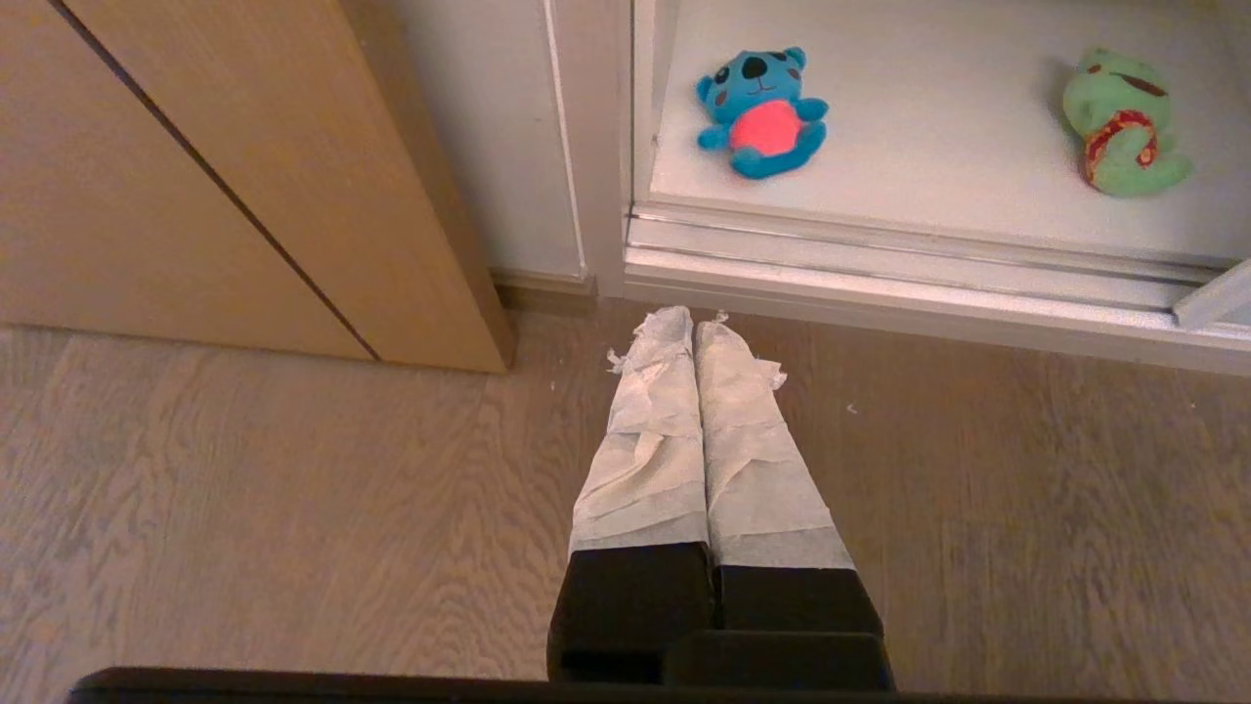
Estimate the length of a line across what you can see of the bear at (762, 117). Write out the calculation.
Actual size ≈ 15.4 cm
Endpoints: (757, 52), (767, 175)
Apparent size = √((767 − 757)² + (175 − 52)²) = 123 px
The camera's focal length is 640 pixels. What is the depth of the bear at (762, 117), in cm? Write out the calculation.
Depth = focal length × actual size ÷ apparent size = 640 × 15.4 ÷ 123 = 80.1 cm
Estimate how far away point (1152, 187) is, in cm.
74.5
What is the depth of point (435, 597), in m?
0.671
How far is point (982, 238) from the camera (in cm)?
76.0
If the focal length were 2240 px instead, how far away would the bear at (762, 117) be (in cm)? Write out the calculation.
Depth = focal length × actual size ÷ apparent size = 2240 × 15.4 ÷ 123 = 280.5 cm
